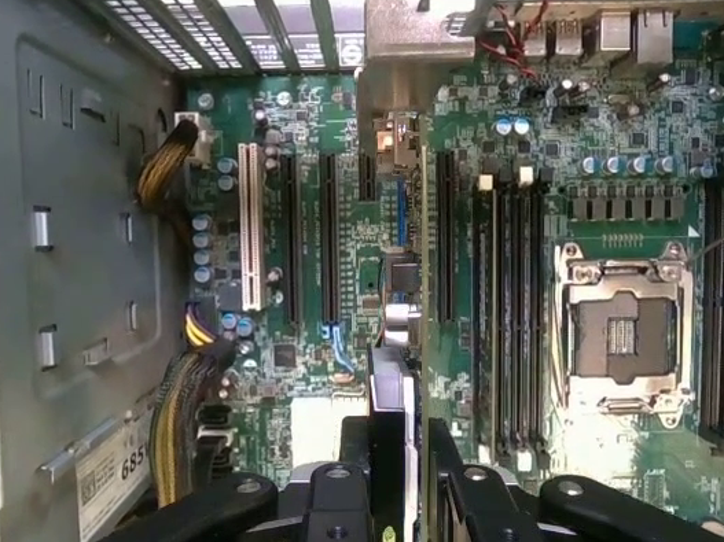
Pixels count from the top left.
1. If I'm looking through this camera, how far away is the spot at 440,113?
285 mm
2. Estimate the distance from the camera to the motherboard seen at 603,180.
287 mm
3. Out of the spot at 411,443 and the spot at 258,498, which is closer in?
the spot at 258,498
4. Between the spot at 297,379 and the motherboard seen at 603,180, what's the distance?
195 mm
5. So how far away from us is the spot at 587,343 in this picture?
291 mm
